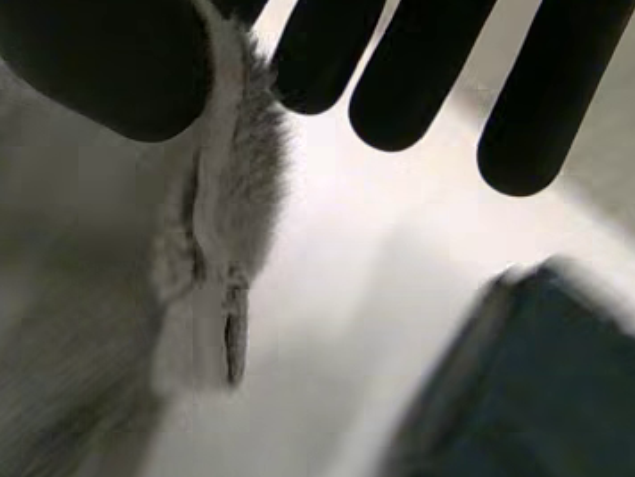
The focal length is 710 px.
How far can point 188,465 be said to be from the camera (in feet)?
0.86

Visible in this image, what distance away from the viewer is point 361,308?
34.1 centimetres

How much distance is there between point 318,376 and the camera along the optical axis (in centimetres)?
31.2

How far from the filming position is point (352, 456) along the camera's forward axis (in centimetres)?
30.1

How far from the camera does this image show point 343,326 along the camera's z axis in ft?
1.09

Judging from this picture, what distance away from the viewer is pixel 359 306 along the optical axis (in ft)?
1.12

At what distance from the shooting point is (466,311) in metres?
0.37

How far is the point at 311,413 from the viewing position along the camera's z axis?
0.30 metres
